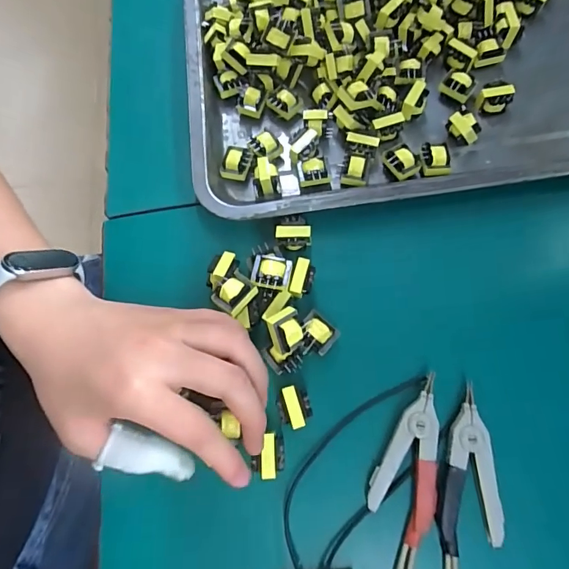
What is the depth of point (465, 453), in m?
0.260
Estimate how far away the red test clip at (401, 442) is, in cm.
27.3
